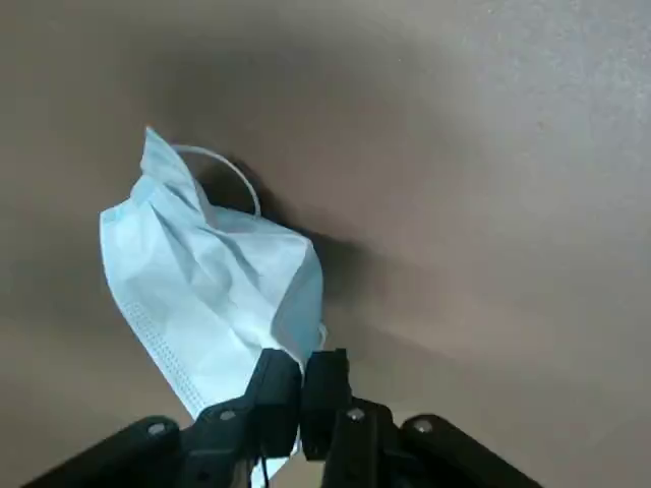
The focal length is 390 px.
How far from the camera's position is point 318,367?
133 millimetres

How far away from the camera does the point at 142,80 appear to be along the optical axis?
7.01 inches

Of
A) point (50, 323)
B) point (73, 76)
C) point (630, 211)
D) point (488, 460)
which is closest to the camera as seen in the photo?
point (488, 460)

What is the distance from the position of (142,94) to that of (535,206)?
182mm

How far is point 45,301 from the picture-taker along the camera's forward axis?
0.256 metres

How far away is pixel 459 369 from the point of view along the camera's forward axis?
210 millimetres

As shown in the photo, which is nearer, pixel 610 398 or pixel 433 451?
pixel 433 451

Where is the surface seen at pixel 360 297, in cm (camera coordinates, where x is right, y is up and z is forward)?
(1.6, -2.5, 20.4)

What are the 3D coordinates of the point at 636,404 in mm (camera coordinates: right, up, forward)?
(154, -78, 196)

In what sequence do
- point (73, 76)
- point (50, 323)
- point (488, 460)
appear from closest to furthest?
1. point (488, 460)
2. point (73, 76)
3. point (50, 323)

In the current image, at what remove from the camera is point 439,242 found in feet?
0.595

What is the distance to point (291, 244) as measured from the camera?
16.9cm

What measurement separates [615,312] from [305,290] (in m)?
0.142

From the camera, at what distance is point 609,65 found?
0.139 m

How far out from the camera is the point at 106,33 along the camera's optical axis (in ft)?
0.565

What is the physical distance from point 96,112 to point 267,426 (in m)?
0.170

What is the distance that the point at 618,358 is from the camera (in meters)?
0.187

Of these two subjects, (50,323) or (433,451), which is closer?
(433,451)

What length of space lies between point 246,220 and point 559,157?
0.440 feet

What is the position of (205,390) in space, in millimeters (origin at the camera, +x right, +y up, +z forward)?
(-67, -78, 215)

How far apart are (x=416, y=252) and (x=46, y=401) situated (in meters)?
0.313

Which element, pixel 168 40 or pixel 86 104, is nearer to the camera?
pixel 168 40

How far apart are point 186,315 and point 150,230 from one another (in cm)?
4.8
